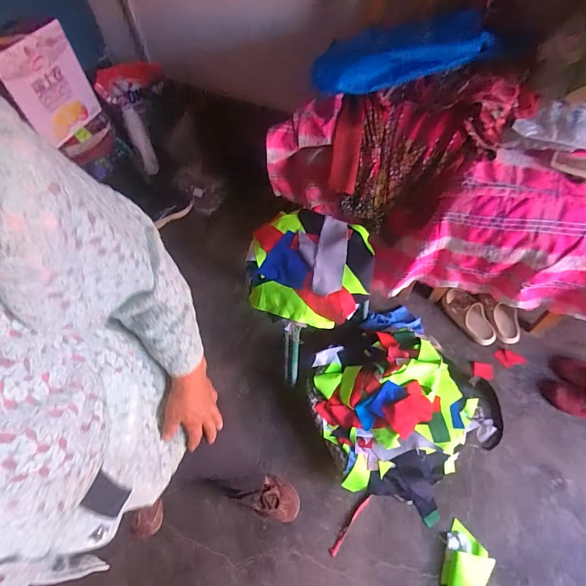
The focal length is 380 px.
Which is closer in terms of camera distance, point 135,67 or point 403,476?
point 403,476

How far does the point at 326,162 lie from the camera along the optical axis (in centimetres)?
95.2

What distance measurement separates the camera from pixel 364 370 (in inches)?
42.45

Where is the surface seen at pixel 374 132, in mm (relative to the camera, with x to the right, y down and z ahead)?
(191, -375, 892)

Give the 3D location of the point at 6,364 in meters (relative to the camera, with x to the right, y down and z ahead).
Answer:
(-0.155, 0.039, 0.206)

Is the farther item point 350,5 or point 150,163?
point 150,163

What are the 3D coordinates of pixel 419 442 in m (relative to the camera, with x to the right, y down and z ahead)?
(0.347, 0.407, 1.041)

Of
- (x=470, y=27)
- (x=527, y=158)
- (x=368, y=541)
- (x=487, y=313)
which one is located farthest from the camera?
(x=487, y=313)

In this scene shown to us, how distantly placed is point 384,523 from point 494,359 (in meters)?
0.611

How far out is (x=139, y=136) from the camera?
1533mm

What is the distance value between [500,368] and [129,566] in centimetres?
121.7

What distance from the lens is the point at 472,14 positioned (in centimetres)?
87.2

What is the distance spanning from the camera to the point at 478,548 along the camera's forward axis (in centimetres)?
99.0

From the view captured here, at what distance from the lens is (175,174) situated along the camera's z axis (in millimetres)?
1560

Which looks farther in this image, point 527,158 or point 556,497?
point 556,497

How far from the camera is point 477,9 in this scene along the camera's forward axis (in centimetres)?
86.2

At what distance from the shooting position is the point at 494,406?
1.158 metres

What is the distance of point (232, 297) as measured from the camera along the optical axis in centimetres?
131.7

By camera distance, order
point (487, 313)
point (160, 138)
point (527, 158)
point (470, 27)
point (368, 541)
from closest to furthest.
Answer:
point (527, 158), point (470, 27), point (368, 541), point (487, 313), point (160, 138)

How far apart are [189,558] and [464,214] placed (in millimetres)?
1126

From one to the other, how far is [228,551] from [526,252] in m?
1.068

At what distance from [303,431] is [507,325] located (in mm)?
749

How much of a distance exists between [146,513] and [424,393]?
822 millimetres
